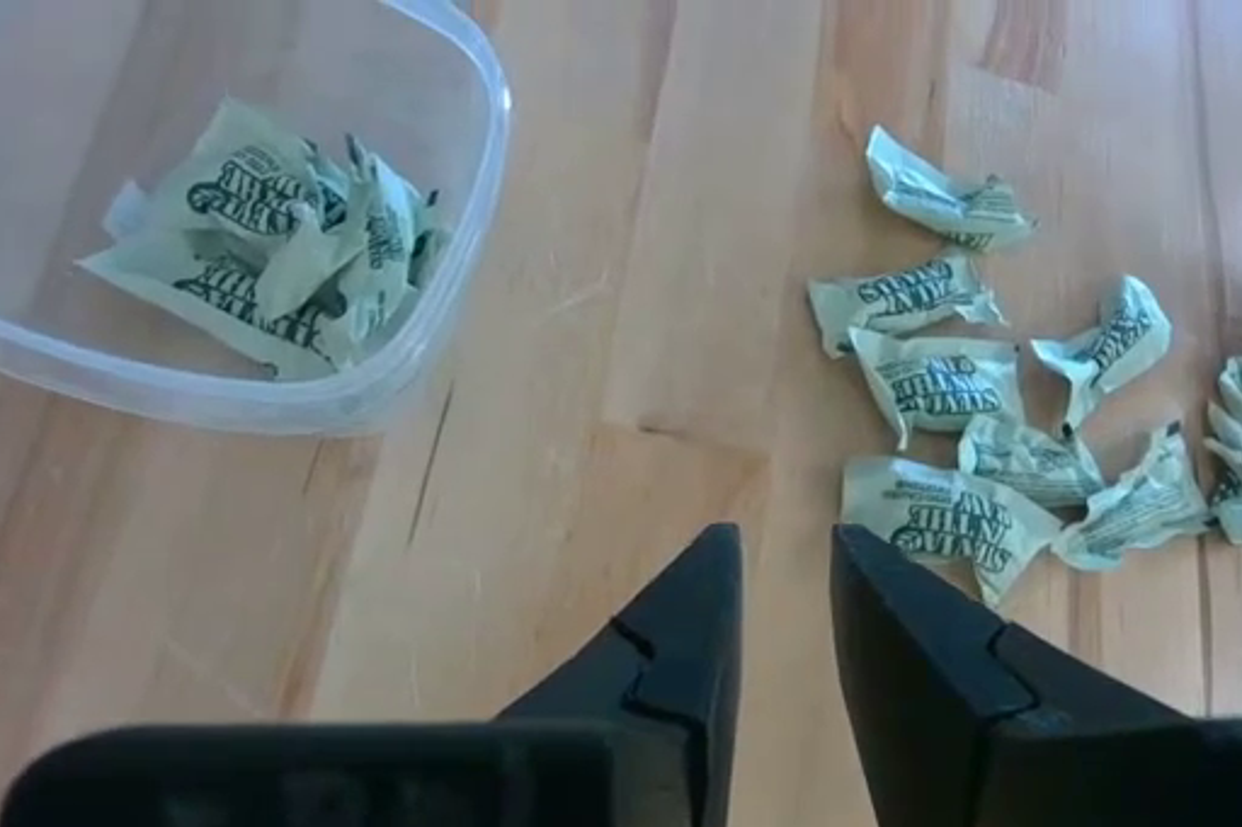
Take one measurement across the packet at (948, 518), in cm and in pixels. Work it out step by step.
Actual size ≈ 5.1 cm
Edges: (849, 461), (1028, 564)
Apparent size = √((1028 − 849)² + (564 − 461)²) = 207 px
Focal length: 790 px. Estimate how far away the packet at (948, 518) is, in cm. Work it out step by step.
Distance from the camera = focal length × actual size ÷ apparent size = 790 × 5.1 ÷ 207 = 19.5 cm
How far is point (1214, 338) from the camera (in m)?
0.25
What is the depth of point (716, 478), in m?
0.19
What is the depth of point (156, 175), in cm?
17.7
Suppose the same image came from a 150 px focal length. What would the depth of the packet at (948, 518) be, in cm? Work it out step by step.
Distance from the camera = focal length × actual size ÷ apparent size = 150 × 5.1 ÷ 207 = 3.7 cm
